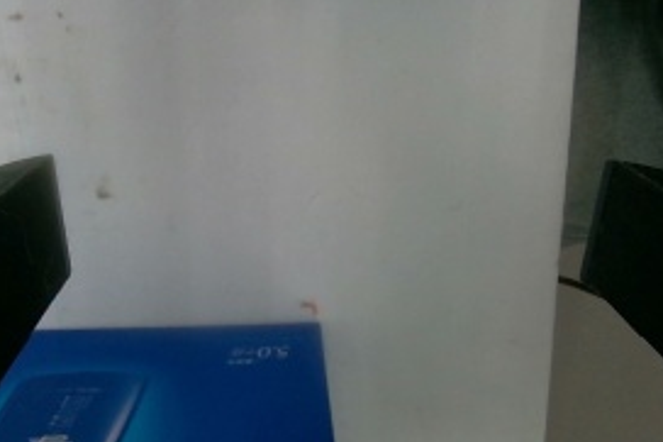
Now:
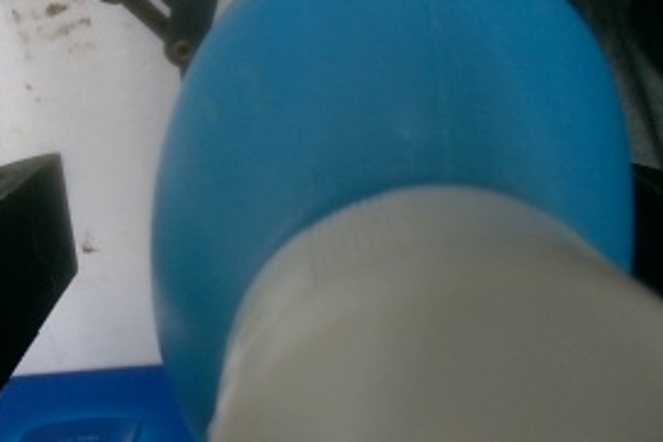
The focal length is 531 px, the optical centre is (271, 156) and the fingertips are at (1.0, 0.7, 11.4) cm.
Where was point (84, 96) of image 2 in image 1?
[116, 28]
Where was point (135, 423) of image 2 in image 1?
[140, 380]
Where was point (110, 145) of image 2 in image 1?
[139, 82]
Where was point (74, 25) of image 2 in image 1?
out of view
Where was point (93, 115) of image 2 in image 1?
[124, 49]
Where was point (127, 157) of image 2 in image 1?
[155, 96]
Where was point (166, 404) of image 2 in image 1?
[177, 363]
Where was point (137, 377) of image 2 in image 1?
[148, 338]
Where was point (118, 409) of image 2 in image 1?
[122, 365]
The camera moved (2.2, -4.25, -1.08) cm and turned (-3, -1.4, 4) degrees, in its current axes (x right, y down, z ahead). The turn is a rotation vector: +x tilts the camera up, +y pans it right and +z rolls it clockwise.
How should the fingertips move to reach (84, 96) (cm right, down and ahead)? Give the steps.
Match in image 1: (116, 28)
Lens distortion: small
Without the rotation = (116, 28) rotated by (3, 1.4, -4) degrees = (118, 10)
Shift in y = 10 - 96 = -86 px
Pixels from centre = 10 - 156 = -146 px
Depth = (focal length * move down - pixels from centre * move ahead) / shift = (531 * (-4.25) - (-146) * (-1.08)) / (-86) = (-2256.75 - 157.68) / (-86) = -2414.43 / (-86) = 28.1 cm
Right of the camera = (x - centre x) * depth / focal length = (84 - 271) * 28.1 / 531 = -9.9 cm
Down from the camera = (y - centre y) * depth / focal length = (96 - 156) * 28.1 / 531 = -3.2 cm
From the fingertips = (right, down, depth) - fingertips = (-9.9, -3.2, 28.1) - (1.0, 0.7, 11.4) = (-10.9, -3.9, 16.7) cm
Would closing now pinch that exact spot? no
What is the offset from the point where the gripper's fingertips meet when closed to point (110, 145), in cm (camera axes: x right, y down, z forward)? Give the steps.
Match in image 1: (139, 82)
Lens distortion: small
Without the rotation = (139, 82) rotated by (3, 1.4, -4) degrees = (146, 63)
Shift in y = 63 - 145 = -82 px
Pixels from centre = 63 - 156 = -93 px
Depth = (focal length * move down - pixels from centre * move ahead) / shift = (531 * (-4.25) - (-93) * (-1.08)) / (-82) = (-2256.75 - 100.44) / (-82) = -2357.19 / (-82) = 28.7 cm
Right of the camera = (x - centre x) * depth / focal length = (110 - 271) * 28.7 / 531 = -8.7 cm
Down from the camera = (y - centre y) * depth / focal length = (145 - 156) * 28.7 / 531 = -0.6 cm
From the fingertips = (right, down, depth) - fingertips = (-8.7, -0.6, 28.7) - (1.0, 0.7, 11.4) = (-9.7, -1.3, 17.3) cm
Would closing now pinch that exact spot? no
